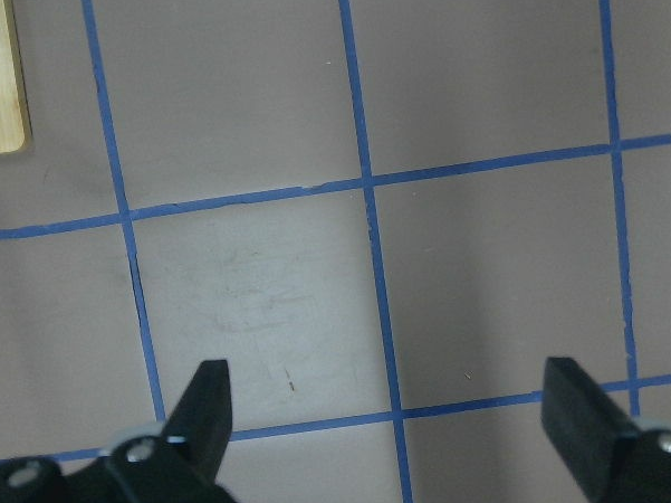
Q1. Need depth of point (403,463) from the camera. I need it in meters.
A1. 0.531

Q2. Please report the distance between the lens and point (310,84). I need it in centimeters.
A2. 48.5

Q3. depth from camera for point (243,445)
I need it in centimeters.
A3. 53.4

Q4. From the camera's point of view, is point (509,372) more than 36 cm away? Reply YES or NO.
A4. YES.

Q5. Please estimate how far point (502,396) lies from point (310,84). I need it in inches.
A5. 14.0

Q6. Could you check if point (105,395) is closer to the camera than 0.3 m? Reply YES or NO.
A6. NO.

